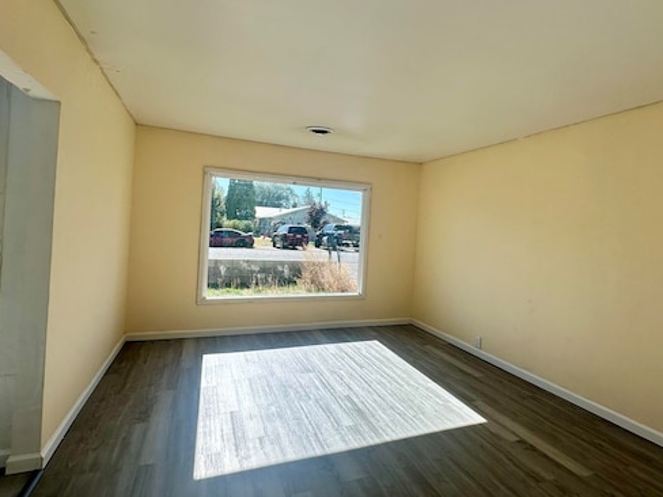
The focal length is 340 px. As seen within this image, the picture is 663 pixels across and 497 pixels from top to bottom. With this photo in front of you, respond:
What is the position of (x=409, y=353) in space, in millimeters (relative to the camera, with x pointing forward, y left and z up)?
(3823, -873, -1149)

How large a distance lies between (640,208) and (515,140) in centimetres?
132

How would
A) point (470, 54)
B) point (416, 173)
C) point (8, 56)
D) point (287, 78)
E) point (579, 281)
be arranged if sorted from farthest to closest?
point (416, 173)
point (579, 281)
point (287, 78)
point (470, 54)
point (8, 56)

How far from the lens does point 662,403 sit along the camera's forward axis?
234 cm

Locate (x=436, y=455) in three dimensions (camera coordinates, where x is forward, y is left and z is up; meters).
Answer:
(2.16, -0.65, -1.27)

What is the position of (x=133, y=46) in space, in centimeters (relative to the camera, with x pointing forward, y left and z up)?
(197, 116, 120)

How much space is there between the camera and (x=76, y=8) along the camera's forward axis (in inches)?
64.4

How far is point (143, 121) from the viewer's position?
138 inches

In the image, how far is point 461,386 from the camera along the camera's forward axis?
3094 millimetres

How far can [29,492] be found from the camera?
175 cm

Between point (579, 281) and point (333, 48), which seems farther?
point (579, 281)

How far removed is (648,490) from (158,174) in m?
4.62

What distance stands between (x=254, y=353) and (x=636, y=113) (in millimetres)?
3879

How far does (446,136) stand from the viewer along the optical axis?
3450mm

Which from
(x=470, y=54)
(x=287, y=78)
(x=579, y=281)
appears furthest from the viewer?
(x=579, y=281)

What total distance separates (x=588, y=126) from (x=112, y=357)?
467 cm

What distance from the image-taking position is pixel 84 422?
2321 mm

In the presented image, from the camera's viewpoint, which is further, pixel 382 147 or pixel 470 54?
pixel 382 147

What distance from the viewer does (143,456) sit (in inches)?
80.1

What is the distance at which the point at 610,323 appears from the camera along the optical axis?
264 centimetres

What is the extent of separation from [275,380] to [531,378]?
2.39m

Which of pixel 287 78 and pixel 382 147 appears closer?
pixel 287 78

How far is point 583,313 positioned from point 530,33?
2.31 meters
